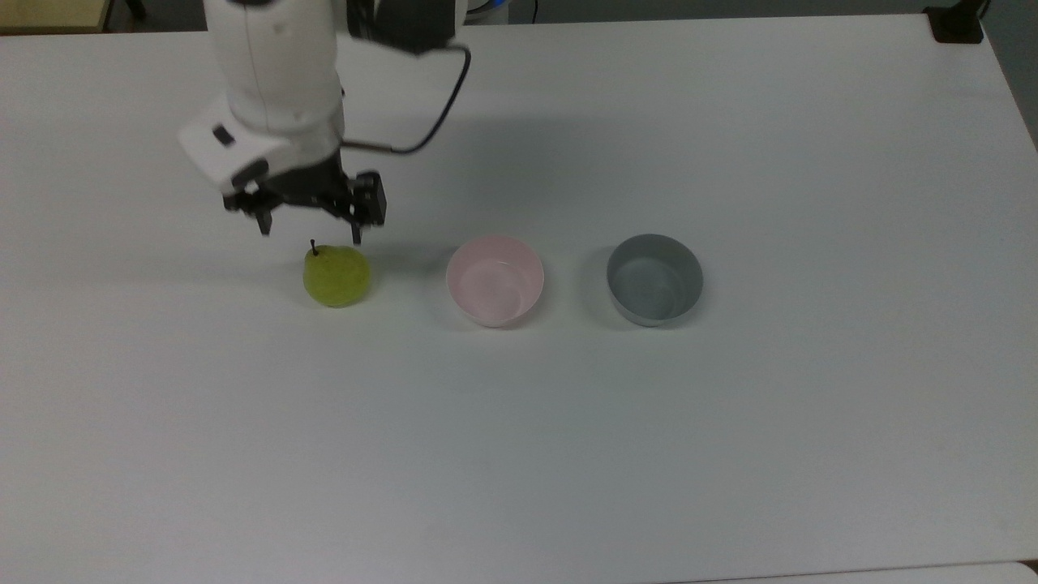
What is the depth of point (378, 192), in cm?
70.7
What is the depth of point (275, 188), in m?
0.640
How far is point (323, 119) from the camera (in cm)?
56.9
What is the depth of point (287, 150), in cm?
57.1
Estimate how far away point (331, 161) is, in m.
0.631
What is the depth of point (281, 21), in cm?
46.9
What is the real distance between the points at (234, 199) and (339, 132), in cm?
16.0
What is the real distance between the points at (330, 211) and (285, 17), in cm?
25.4
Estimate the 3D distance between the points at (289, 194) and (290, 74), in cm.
15.6
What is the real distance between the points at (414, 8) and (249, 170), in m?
0.179
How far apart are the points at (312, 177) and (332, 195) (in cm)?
6.1
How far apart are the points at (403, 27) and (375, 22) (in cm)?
2.3
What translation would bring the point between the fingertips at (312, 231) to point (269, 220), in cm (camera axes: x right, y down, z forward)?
-4.1, -1.1, -1.2
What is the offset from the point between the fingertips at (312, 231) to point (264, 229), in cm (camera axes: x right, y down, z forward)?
-4.3, -0.1, -2.1
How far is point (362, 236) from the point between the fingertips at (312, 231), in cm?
5.6
